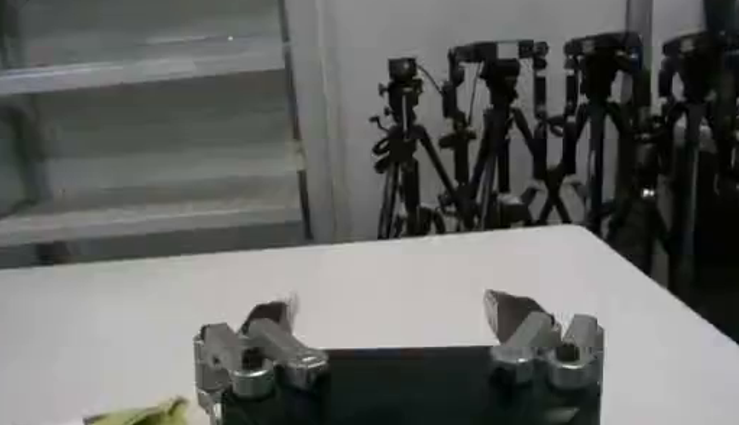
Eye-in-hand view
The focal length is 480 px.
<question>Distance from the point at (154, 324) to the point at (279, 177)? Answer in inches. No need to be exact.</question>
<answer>~39 inches</answer>
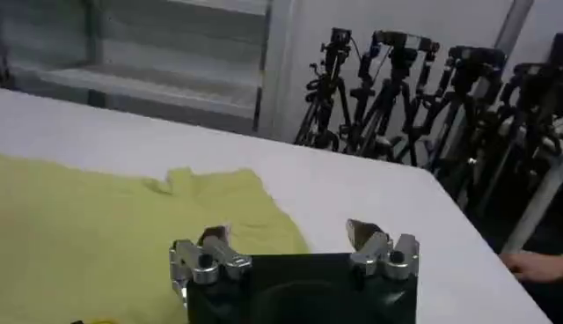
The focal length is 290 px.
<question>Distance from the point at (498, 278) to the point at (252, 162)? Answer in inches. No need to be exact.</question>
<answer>~16 inches</answer>
